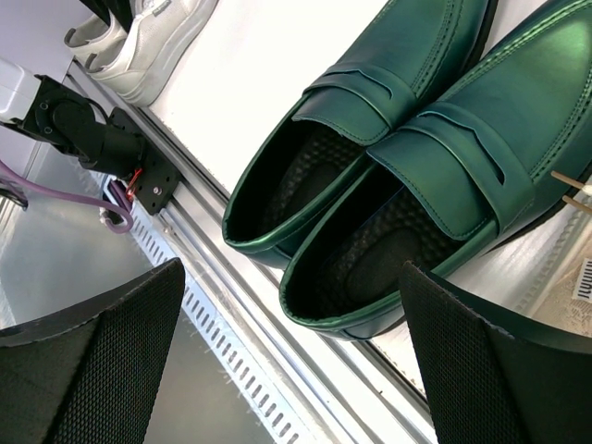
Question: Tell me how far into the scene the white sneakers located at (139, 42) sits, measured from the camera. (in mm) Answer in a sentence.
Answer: The range from the camera to the white sneakers located at (139, 42) is 442 mm.

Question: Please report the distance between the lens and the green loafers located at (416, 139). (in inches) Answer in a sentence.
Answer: The green loafers located at (416, 139) appears at a camera distance of 8.3 in.

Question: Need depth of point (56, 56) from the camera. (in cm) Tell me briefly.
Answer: Point (56, 56) is at a depth of 64.4 cm.

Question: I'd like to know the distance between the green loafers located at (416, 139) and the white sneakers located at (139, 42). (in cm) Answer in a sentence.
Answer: From the green loafers located at (416, 139) to the white sneakers located at (139, 42) it is 39.1 cm.

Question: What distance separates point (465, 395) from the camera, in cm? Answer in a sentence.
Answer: From the viewpoint of this photo, point (465, 395) is 8.9 cm away.

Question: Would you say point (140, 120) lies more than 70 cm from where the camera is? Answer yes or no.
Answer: No

